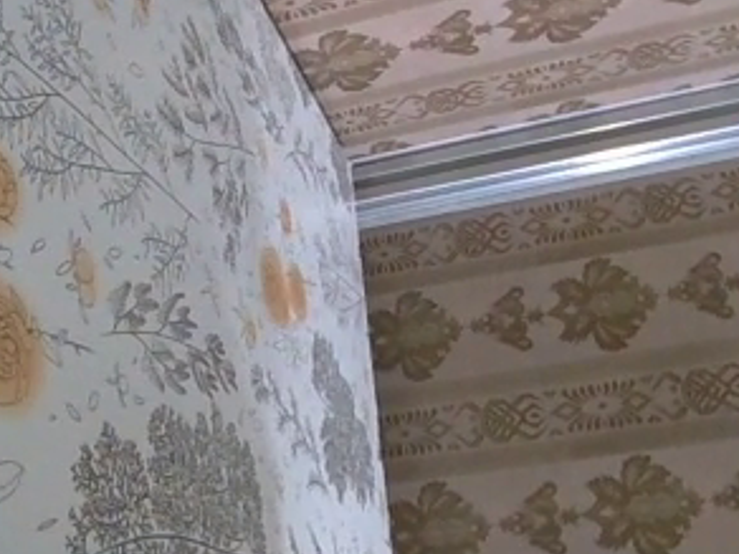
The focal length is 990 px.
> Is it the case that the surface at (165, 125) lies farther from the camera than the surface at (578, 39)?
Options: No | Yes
No
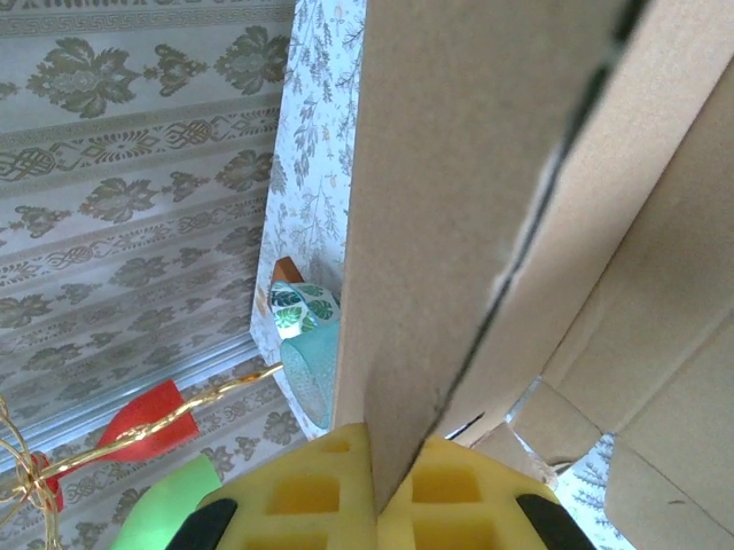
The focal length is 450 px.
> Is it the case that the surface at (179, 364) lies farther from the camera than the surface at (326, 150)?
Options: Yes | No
Yes
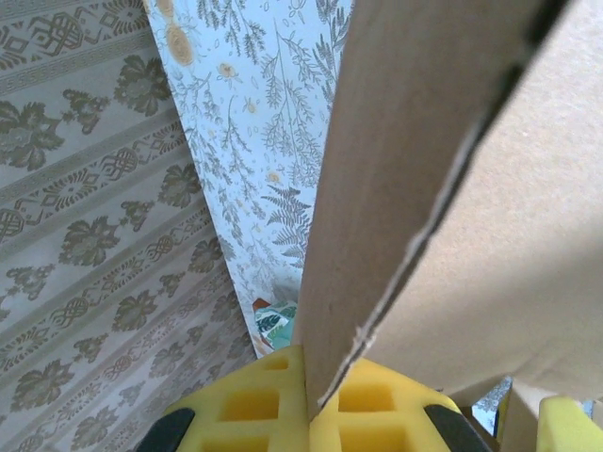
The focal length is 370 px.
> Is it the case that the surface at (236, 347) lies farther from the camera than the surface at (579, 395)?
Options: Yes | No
Yes
